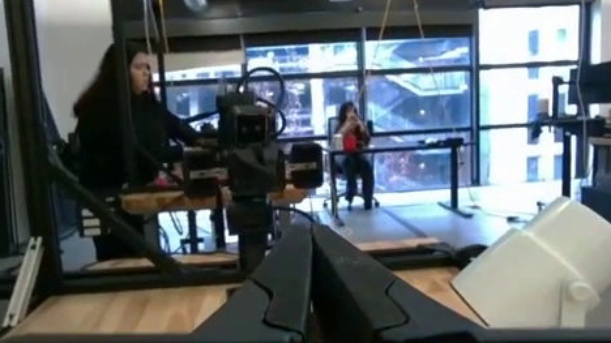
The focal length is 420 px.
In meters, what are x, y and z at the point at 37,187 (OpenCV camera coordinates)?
(-0.452, 0.026, 0.681)

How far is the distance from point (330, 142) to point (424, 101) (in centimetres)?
128.3

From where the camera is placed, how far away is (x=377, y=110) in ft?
15.390

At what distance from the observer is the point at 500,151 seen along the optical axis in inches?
188.45

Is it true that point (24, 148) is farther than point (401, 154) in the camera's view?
No

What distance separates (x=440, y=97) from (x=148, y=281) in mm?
4475

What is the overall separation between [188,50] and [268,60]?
868 mm

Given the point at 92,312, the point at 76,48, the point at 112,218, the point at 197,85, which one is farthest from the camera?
the point at 197,85

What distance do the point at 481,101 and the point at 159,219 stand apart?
13.281 feet

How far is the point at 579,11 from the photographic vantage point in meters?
4.782

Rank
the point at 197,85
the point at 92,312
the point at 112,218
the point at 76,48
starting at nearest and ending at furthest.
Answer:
the point at 92,312 → the point at 112,218 → the point at 76,48 → the point at 197,85

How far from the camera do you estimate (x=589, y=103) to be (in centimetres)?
343.6

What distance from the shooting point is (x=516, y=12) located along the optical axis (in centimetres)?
474.2

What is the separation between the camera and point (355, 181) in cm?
432.9

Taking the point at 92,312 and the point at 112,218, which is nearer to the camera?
the point at 92,312

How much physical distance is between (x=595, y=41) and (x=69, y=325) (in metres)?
5.575

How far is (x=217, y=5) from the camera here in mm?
4504

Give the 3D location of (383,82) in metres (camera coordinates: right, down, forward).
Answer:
(0.833, -0.964, 4.683)

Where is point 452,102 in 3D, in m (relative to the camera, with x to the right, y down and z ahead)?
(1.589, -0.754, 4.742)

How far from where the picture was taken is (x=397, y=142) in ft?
15.385

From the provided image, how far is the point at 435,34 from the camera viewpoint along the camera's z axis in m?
4.685

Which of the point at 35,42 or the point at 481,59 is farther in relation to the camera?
the point at 481,59

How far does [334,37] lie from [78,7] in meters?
2.528
